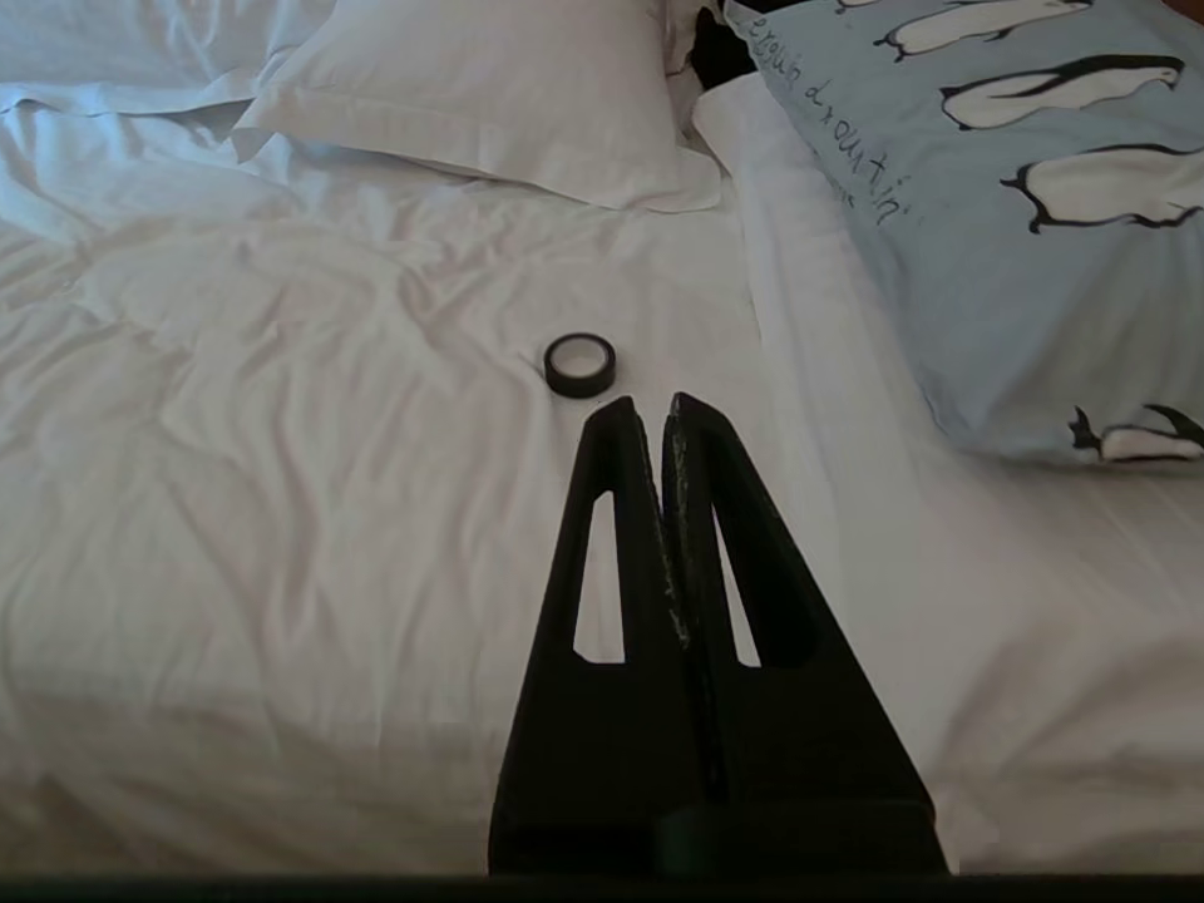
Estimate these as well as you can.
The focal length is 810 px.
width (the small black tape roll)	2 in
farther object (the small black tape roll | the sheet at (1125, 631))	the small black tape roll
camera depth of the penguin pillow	16 in
